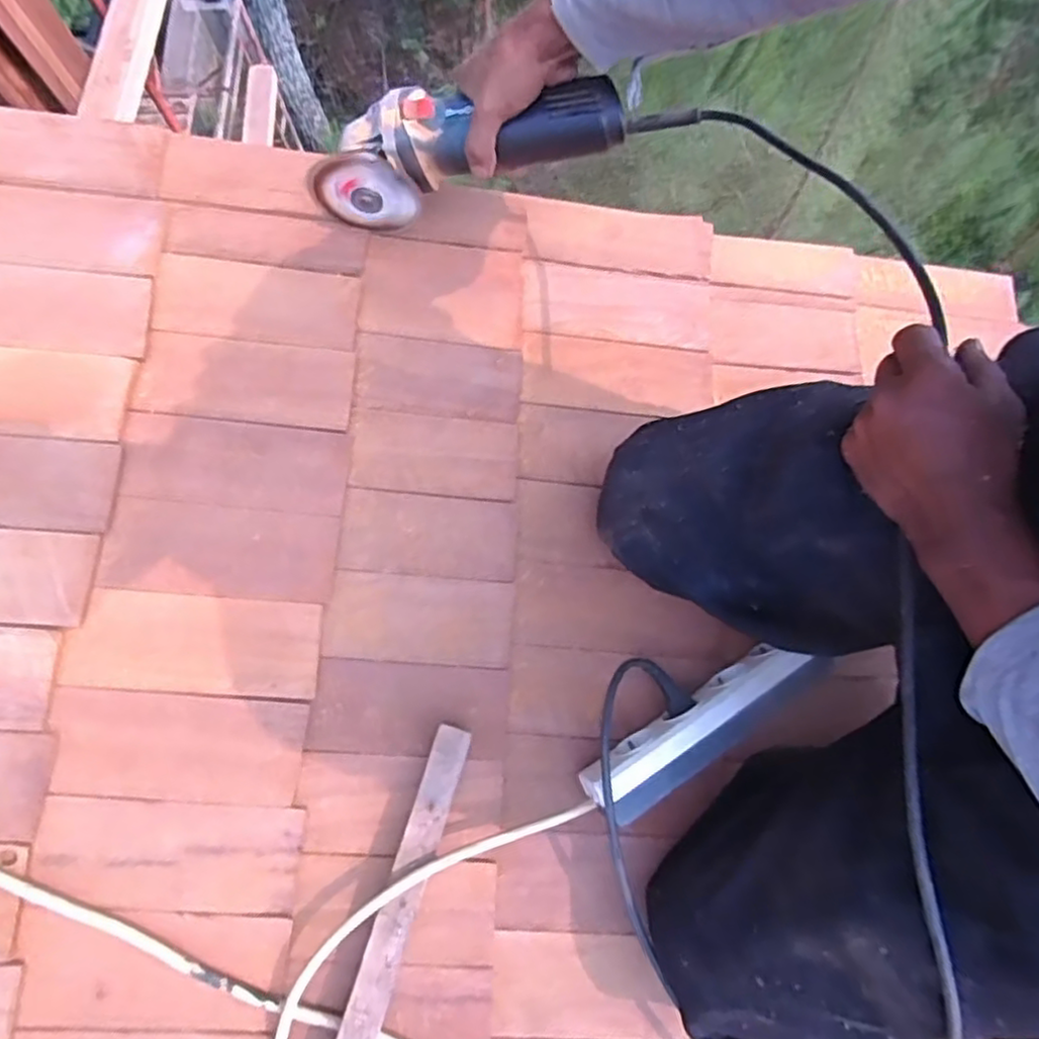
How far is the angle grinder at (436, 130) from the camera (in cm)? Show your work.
Opposite edges: (311, 191), (610, 78)
True size ≈ 28.7 cm
Size in pixels = √((610 − 311)² + (191 − 78)²) = 320 px
Focal length ≈ 650 px
Depth = focal length × true size / size in pixels = 650 × 28.7 / 320 = 58.3 cm
